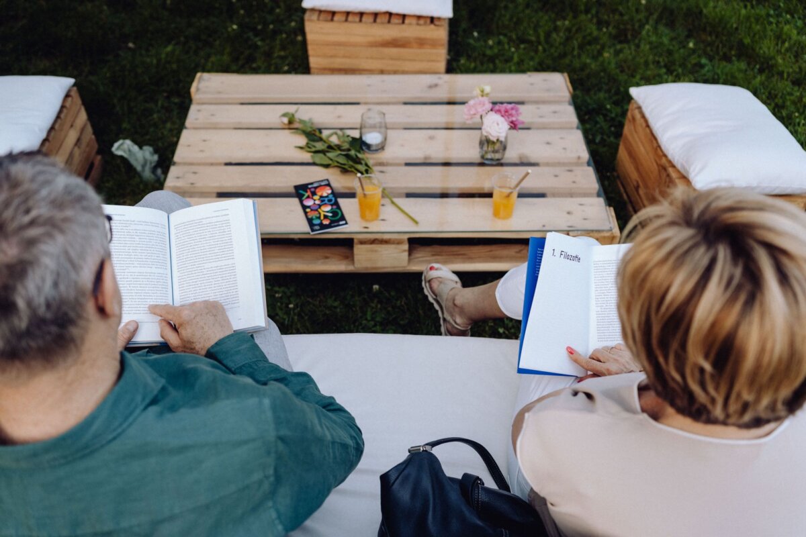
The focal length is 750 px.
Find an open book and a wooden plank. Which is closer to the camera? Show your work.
Open book: pixel (189, 262), depth ≈ 132.0 cm
Wooden plank: pixel (387, 174), depth ≈ 180.3 cm
Comparison: 132.0 < 180.3
Closer: open book
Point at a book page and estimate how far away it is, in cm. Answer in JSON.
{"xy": [559, 307], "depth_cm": 133.5}
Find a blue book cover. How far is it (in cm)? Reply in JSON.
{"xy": [528, 295], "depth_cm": 134.5}
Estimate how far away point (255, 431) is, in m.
0.93
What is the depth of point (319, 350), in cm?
145.5
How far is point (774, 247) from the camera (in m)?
0.83
